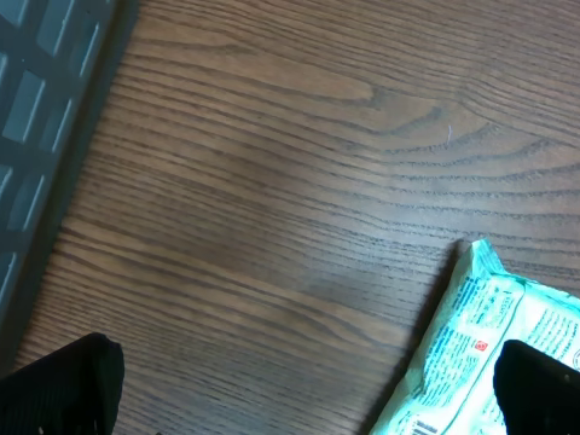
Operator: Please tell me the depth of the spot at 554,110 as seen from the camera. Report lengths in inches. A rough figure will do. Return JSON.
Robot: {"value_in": 8}
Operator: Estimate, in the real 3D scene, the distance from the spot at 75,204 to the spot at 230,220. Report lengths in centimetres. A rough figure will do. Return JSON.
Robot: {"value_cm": 9}
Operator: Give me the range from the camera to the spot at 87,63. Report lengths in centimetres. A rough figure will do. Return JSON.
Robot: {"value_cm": 18}
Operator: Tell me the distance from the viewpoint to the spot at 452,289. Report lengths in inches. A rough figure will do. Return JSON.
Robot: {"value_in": 8}
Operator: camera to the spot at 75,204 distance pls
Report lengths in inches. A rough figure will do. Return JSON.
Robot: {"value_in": 9}
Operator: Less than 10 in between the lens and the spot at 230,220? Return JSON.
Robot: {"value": true}
